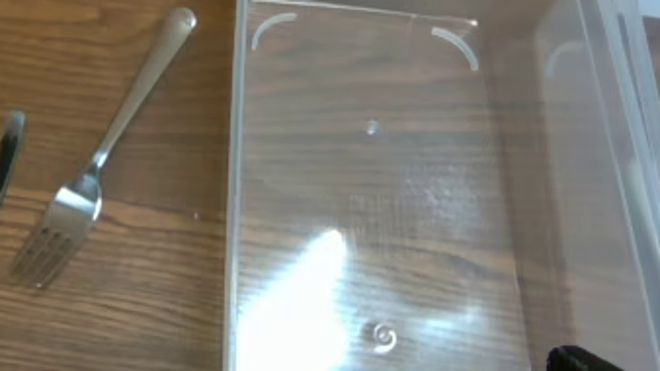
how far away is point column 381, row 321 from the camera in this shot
Around 347 mm.
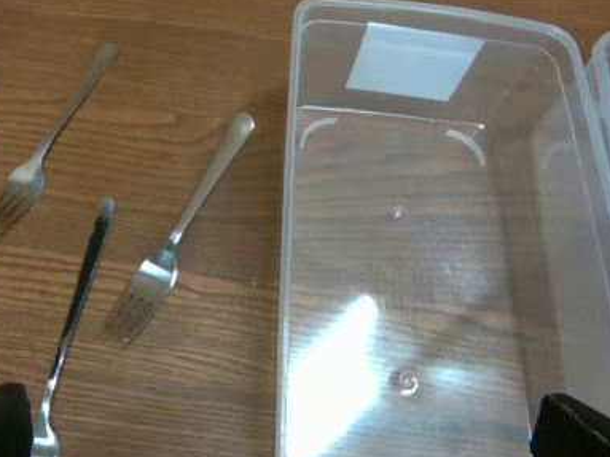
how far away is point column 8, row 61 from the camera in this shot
Around 384 mm.
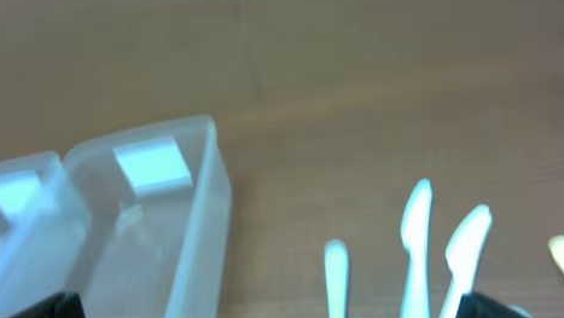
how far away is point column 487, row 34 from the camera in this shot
Around 566 mm.
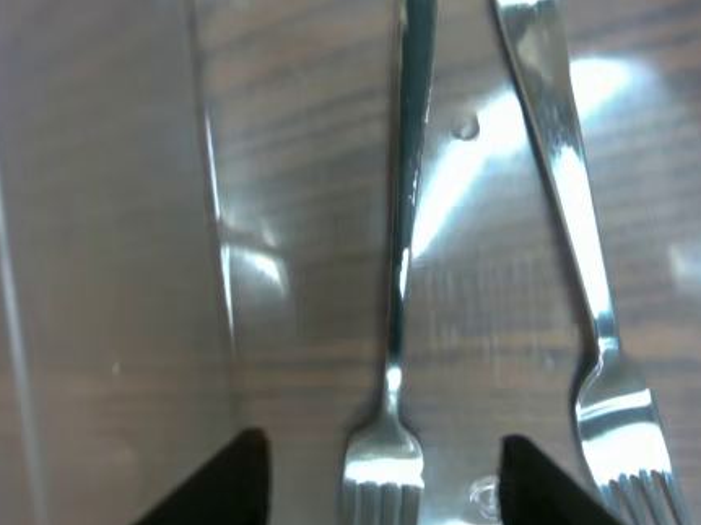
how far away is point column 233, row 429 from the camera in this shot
Around 179 mm.
